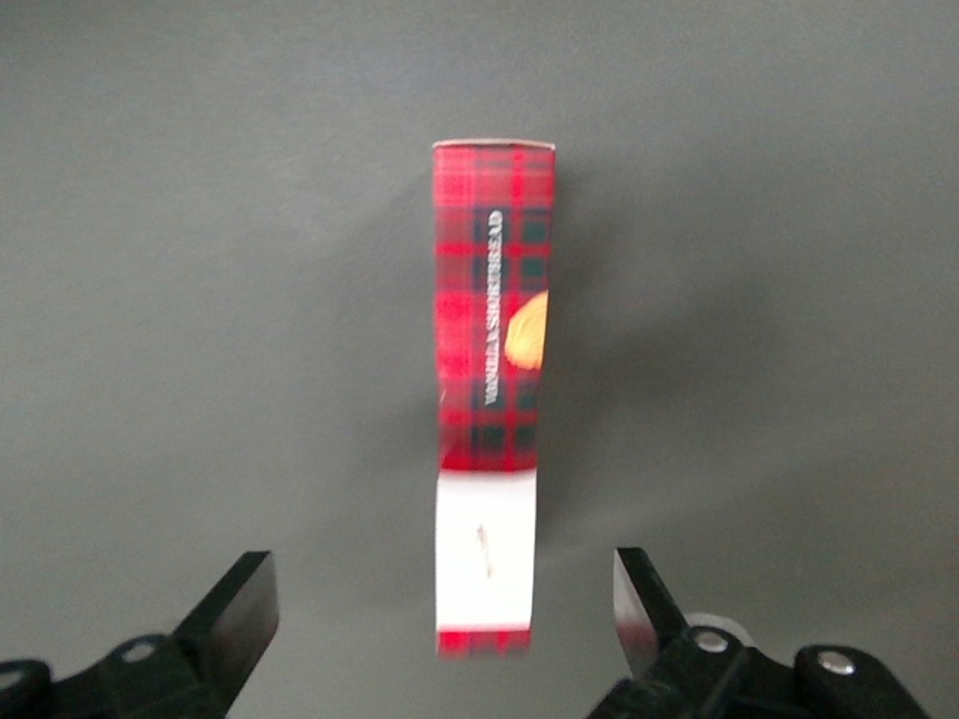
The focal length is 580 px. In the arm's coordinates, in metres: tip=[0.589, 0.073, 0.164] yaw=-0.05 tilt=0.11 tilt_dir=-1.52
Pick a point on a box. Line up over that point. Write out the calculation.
Box: pixel (490, 390)
Going straight down, the gripper lands at: (448, 459)
Offset right in the picture ≈ 0.017 m
Offset up in the picture ≈ 0.029 m
Picture right, in the arm's axes = (cos(yaw), sin(yaw)) = (cos(-0.05), sin(-0.05)) = (0.999, -0.050)
Picture up, in the arm's axes = (-sin(yaw), cos(yaw)) = (0.050, 0.999)
Move = offset right × picture right + offset up × picture up = 0.017 × (0.999, -0.050) + 0.029 × (0.050, 0.999) = (0.018, 0.028) m
New position = tip + move = (0.589, 0.073) + (0.018, 0.028) = (0.607, 0.101) m
Distance to move = √(0.018² + 0.028²) = 0.033 m
Lined up before the move (within 0.02 m)? 0.033 ≥ 0.02, so no
